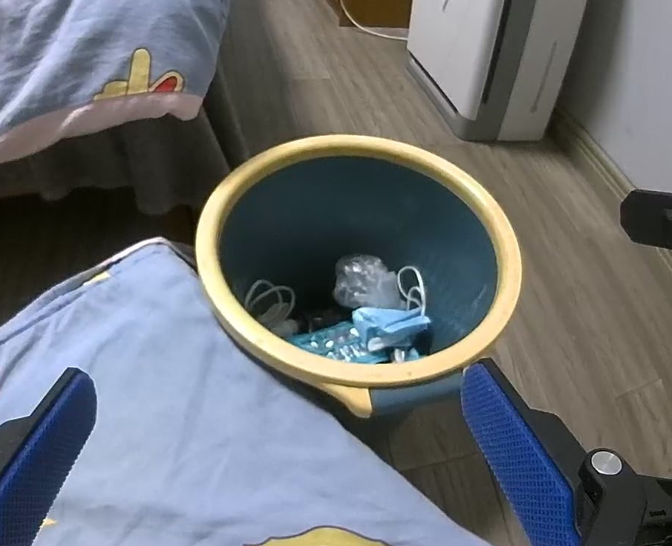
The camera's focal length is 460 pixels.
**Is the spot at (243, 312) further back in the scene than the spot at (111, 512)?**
Yes.

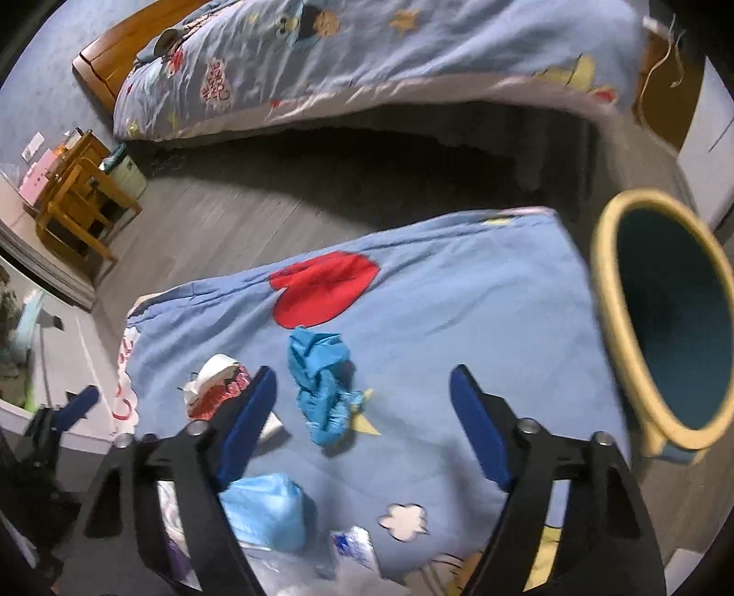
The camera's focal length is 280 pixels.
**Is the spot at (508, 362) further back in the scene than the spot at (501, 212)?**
No.

